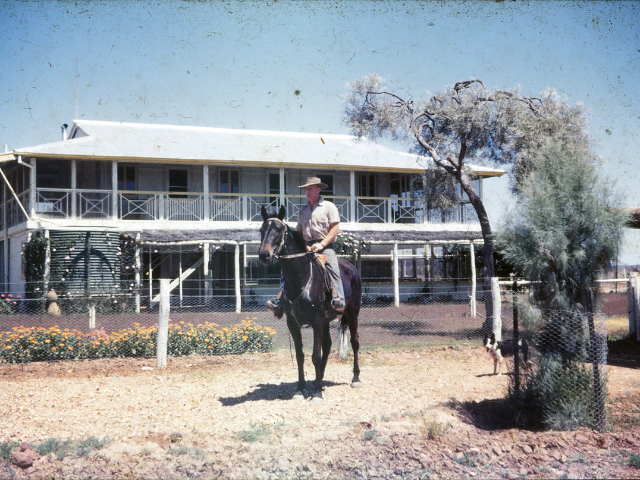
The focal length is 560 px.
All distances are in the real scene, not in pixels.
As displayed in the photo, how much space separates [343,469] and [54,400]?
13.9 feet

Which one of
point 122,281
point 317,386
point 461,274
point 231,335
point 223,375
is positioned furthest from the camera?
point 461,274

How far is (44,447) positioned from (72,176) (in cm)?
1567

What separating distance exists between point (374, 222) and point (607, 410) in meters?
17.7

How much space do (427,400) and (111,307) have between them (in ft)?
32.2

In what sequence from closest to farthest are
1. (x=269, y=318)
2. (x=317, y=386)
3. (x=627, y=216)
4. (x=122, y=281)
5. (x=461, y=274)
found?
(x=627, y=216) < (x=317, y=386) < (x=269, y=318) < (x=122, y=281) < (x=461, y=274)

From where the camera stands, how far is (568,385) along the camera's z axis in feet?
19.5

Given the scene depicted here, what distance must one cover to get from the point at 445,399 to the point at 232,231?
13722 mm

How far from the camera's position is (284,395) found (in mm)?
7334

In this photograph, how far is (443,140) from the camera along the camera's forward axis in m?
15.8

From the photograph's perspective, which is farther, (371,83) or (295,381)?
(371,83)

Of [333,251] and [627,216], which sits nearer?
[627,216]

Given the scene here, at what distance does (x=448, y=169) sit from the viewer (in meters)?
14.6

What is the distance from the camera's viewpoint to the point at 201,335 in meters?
10.5

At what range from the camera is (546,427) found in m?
5.97

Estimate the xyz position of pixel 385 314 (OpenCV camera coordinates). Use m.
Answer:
(1.96, 2.26, 16.82)

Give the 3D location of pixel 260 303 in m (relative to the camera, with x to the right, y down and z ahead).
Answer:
(-2.23, 2.35, 20.82)

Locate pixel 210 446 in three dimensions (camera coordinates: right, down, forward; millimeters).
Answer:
(-1015, 1914, 5169)

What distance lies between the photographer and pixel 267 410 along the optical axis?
6.51m

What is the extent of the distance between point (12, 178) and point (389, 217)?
15.4 meters

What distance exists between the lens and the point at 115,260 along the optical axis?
61.1ft

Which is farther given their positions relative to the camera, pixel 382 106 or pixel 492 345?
pixel 382 106

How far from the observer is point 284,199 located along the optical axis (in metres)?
22.2
